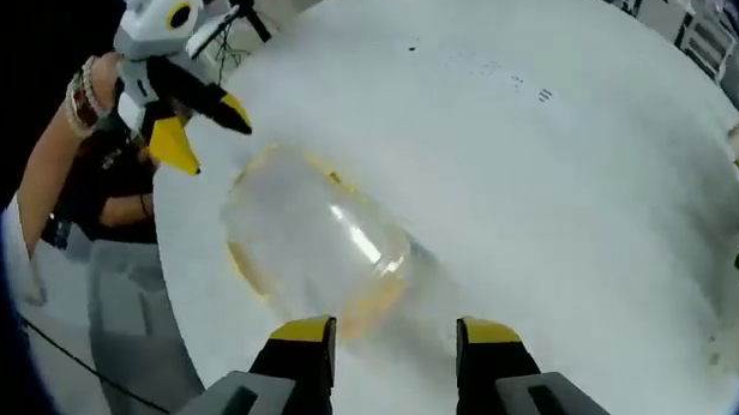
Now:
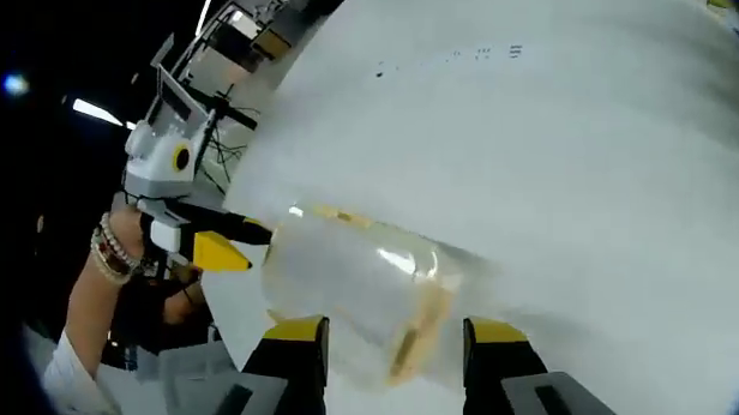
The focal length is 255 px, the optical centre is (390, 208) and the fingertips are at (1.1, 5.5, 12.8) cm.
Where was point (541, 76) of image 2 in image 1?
[555, 130]
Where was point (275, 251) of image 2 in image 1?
[249, 178]
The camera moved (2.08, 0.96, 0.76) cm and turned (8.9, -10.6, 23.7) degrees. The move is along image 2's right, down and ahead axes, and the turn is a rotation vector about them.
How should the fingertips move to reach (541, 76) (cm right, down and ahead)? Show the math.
Same point in image 1: (555, 130)
Lens distortion: too large to triangulate
Estimated depth: about 20.3 cm
Right of the camera: about 15.7 cm
Down from the camera: about -13.7 cm
Offset = (right, down, depth) - fingertips = (15.7, -13.7, 20.3) - (1.1, 5.5, 12.8) = (14.6, -19.2, 7.5) cm
Between the fingers? no
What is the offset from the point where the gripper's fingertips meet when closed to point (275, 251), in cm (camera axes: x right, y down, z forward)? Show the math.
Same point in image 1: (249, 178)
Lens distortion: too large to triangulate
Estimated depth: about 22.8 cm
Right of the camera: about -11.2 cm
Down from the camera: about 4.2 cm
Offset = (right, down, depth) - fingertips = (-11.2, 4.2, 22.8) - (1.1, 5.5, 12.8) = (-12.3, -1.3, 10.0) cm
Between the fingers? no
